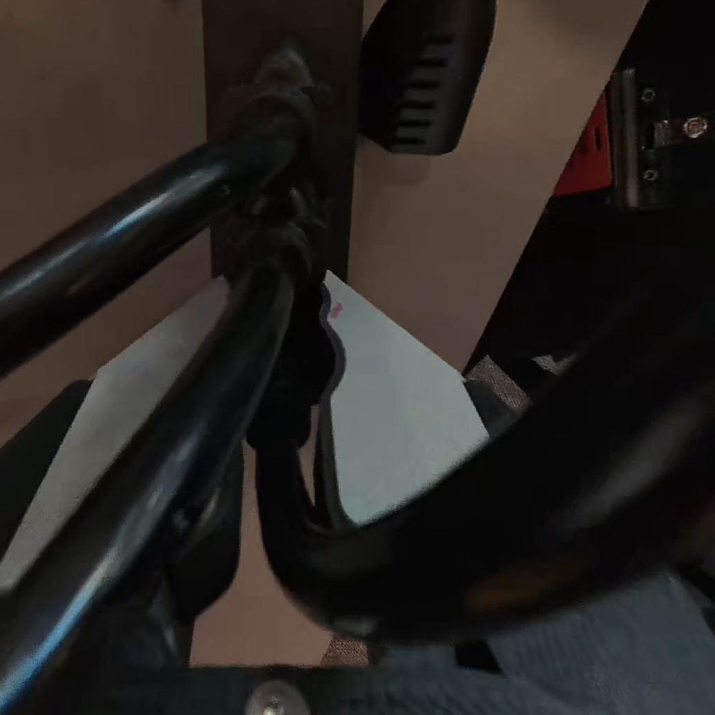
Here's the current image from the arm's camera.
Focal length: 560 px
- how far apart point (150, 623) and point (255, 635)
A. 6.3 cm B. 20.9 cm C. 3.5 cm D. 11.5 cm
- B
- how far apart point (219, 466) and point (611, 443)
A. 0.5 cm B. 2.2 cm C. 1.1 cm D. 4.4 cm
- D
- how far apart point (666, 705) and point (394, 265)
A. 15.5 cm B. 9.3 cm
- A
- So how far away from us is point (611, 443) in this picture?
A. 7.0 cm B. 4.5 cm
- B
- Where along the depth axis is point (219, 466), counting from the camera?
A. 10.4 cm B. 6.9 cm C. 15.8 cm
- B
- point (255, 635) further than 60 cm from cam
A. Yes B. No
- B
